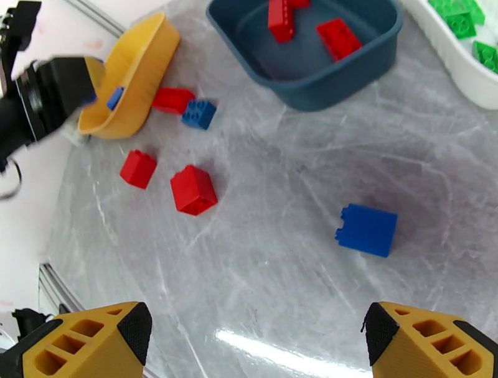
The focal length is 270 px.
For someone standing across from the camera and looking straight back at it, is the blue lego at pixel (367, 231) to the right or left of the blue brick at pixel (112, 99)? left
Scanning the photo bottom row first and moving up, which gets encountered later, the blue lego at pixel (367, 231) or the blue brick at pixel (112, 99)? the blue brick
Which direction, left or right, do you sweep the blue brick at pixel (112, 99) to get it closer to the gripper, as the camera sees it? right
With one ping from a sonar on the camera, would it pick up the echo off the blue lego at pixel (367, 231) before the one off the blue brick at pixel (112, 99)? yes
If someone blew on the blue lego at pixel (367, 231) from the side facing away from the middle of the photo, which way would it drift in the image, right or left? left
